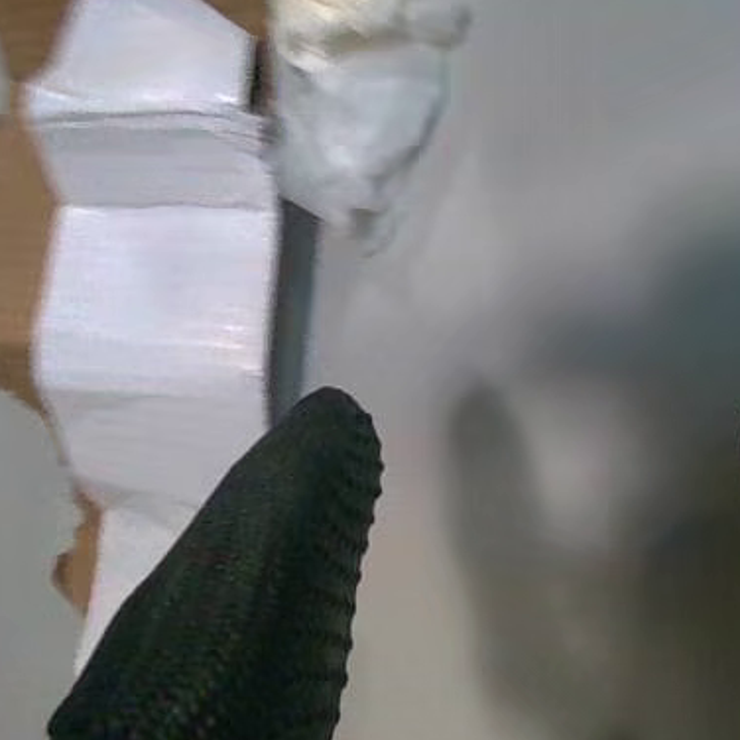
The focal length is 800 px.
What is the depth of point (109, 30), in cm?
17.3
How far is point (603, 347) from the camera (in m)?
0.141
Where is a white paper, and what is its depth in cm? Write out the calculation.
Location: (148, 266)
Edge pixels: (35, 329), (271, 322)
Size in pixels = sqrt((271 - 35)**2 + (329 - 322)**2) = 236 px
Real size ~ 5.6 cm
Depth = focal length * real size / size in pixels = 800 * 5.6 / 236 = 19.0 cm
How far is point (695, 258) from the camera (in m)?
0.131
